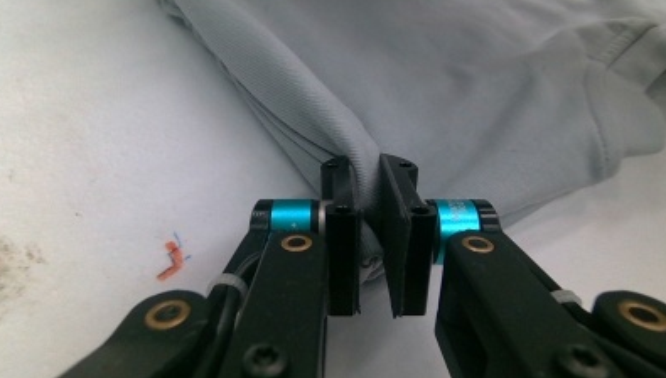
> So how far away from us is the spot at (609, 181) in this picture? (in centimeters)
14.1cm.
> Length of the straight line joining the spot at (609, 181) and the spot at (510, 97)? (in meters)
0.052m.
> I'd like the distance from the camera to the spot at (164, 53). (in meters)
0.145m.
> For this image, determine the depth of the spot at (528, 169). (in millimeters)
112mm.
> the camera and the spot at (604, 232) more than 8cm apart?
Yep.
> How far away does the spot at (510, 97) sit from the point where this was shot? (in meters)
0.135m.
